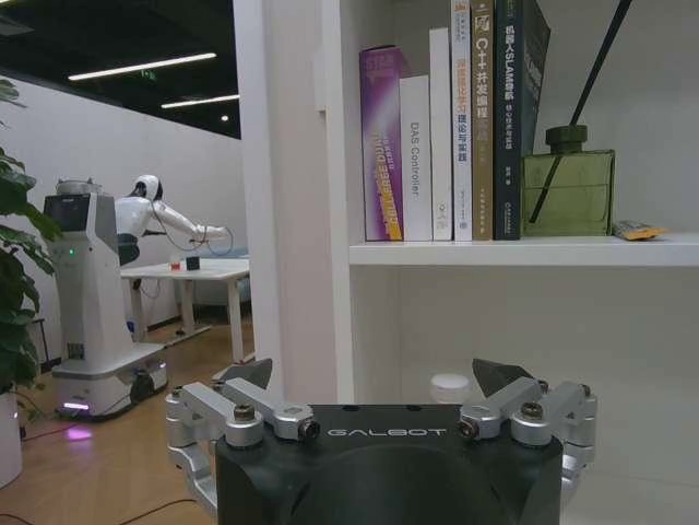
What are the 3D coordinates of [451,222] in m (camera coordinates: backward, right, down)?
(-0.443, 0.105, -0.046)

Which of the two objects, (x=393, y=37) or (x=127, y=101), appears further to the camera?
(x=127, y=101)

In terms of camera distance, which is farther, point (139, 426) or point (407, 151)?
point (139, 426)

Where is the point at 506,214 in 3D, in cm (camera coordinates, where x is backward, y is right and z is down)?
(-42.4, 15.5, -5.2)

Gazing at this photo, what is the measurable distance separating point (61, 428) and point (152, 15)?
17.748 ft

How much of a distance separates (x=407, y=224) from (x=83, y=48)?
7.381 meters

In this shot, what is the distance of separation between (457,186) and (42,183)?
3.933 m

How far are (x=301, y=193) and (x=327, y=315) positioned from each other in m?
0.206

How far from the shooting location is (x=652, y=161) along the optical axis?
53.6cm

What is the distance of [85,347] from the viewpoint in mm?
2383

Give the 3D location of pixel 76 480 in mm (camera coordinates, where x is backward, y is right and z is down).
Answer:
(-1891, -1213, 952)

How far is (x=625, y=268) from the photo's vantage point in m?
0.563

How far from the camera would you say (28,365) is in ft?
6.294

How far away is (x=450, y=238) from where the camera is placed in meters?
0.445

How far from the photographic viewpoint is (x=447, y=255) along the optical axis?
15.78 inches

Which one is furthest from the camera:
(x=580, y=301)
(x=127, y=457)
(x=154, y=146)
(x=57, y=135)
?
(x=154, y=146)

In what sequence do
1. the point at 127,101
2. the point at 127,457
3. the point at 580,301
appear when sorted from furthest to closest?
1. the point at 127,101
2. the point at 127,457
3. the point at 580,301

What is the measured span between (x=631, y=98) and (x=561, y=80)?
8.7cm

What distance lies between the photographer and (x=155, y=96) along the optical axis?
19.652ft

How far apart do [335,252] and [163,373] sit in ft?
9.220

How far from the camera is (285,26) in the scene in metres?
0.673

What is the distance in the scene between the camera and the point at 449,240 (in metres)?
0.445

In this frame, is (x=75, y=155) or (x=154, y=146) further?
(x=154, y=146)
